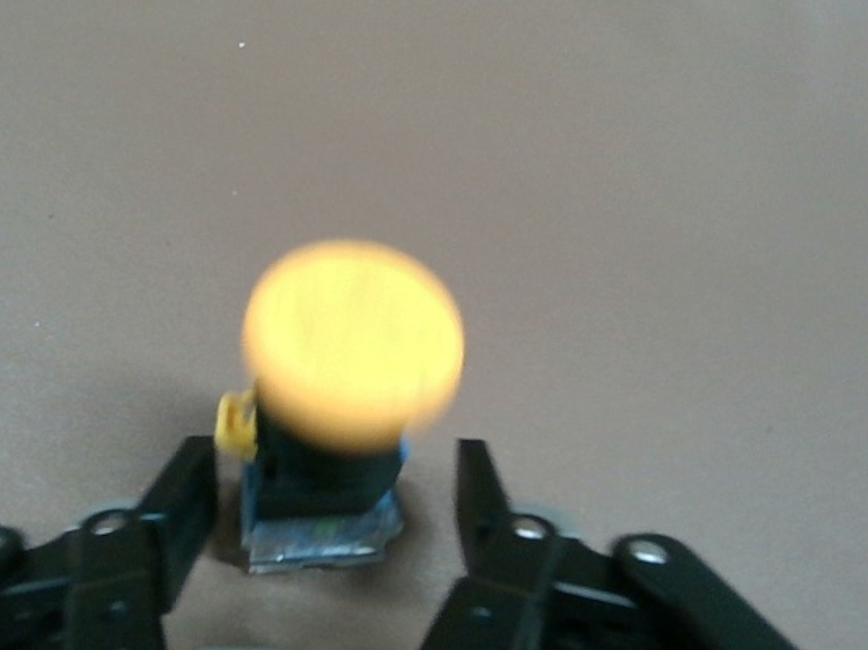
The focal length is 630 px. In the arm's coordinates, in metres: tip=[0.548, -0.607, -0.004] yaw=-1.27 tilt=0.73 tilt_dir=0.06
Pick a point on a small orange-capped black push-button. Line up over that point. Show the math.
Small orange-capped black push-button: pixel (333, 422)
Spot straight below the gripper: (335, 519)
Gap right in the image ≈ -0.009 m
Gap up in the image ≈ 0.000 m
Image right, in the arm's axes = (cos(yaw), sin(yaw)) = (cos(-1.27), sin(-1.27)) = (0.296, -0.955)
Image up, in the arm's axes = (-sin(yaw), cos(yaw)) = (0.955, 0.296)
Move = gap right × image right + gap up × image up = -0.009 × (0.296, -0.955) + 0.000 × (0.955, 0.296) = (-0.003, 0.009) m
Target = tip + move = (0.548, -0.607) + (-0.003, 0.009) = (0.545, -0.598) m
Length of the move = √((-0.003)² + 0.009²) = 0.009 m
Already lined up (within 0.02 m)? 0.009 < 0.02, so yes
